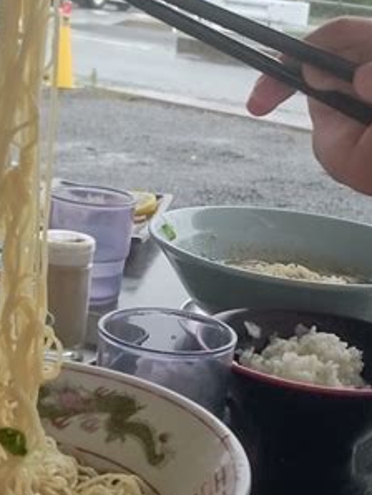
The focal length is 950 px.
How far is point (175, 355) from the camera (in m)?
0.744
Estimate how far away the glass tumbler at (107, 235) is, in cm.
109.2
